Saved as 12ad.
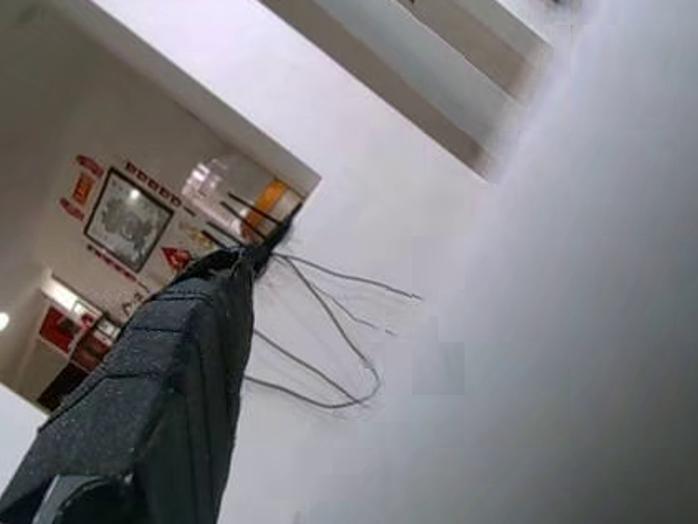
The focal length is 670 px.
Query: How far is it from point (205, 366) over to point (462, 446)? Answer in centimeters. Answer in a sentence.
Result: The distance is about 5 cm.
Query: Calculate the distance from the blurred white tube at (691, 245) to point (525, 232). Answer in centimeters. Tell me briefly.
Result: Close to 3 cm.
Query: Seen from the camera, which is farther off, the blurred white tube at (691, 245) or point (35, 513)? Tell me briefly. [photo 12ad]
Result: the blurred white tube at (691, 245)
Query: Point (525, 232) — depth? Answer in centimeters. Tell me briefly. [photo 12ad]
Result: Looks like 11 cm.
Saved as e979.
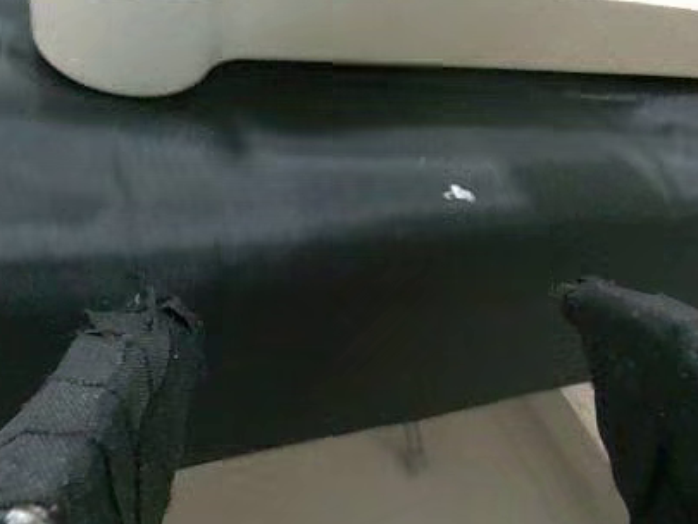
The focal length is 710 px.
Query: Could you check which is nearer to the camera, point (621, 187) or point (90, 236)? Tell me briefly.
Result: Point (90, 236), it seems.
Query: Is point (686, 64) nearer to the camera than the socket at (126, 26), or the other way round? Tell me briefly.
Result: The socket at (126, 26), by the look of it.
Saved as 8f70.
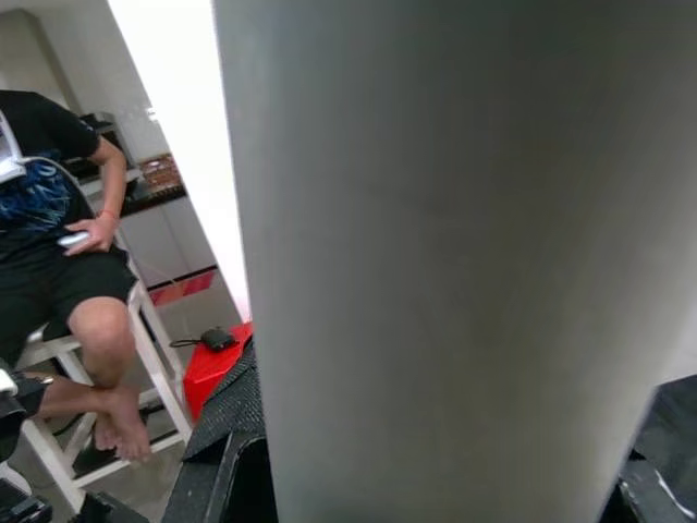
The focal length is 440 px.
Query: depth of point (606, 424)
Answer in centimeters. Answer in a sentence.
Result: That's 5 cm.
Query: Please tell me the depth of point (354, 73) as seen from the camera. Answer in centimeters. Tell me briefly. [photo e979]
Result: 25 cm from the camera.
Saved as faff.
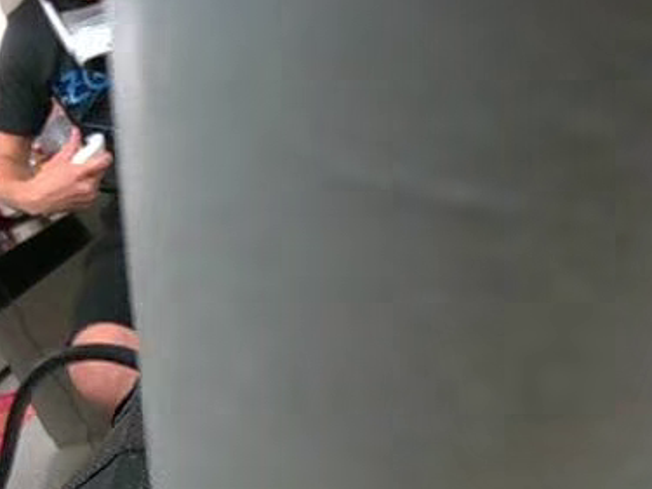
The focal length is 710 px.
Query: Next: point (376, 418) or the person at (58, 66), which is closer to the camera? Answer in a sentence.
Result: Pretty sure it's point (376, 418).
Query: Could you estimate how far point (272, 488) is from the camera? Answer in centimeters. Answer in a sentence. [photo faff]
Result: It's 5 cm away.
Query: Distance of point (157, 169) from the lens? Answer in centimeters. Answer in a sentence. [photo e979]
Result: I'd estimate 19 cm.
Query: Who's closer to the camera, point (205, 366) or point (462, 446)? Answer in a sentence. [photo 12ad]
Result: Pretty sure it's point (205, 366).
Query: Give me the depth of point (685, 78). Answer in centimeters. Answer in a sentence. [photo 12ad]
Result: I'd say 7 cm.
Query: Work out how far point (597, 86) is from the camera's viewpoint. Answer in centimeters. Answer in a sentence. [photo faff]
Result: The camera is 4 cm from point (597, 86).
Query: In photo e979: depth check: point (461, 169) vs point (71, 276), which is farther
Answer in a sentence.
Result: That's point (461, 169).
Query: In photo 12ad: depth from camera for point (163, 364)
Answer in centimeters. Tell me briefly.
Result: Close to 8 cm.
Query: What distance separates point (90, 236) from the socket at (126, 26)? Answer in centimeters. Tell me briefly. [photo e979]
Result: Roughly 6 cm in a straight line.
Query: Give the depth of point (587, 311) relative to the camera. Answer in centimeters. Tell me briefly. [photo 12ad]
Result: Roughly 10 cm.
